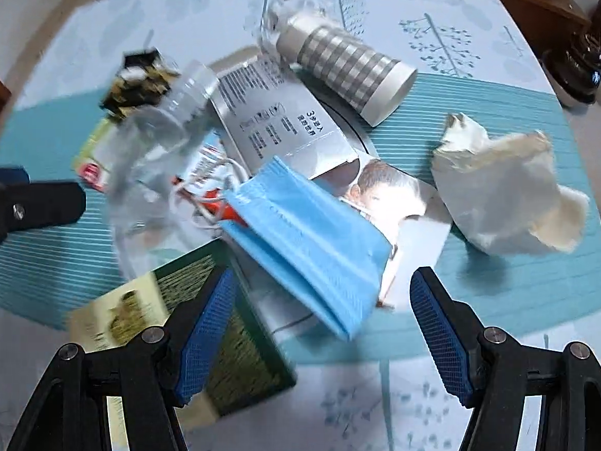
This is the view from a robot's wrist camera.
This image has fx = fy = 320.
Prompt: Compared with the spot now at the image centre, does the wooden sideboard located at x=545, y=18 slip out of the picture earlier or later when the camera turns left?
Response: Earlier

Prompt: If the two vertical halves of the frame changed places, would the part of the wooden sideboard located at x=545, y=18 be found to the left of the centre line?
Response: Yes

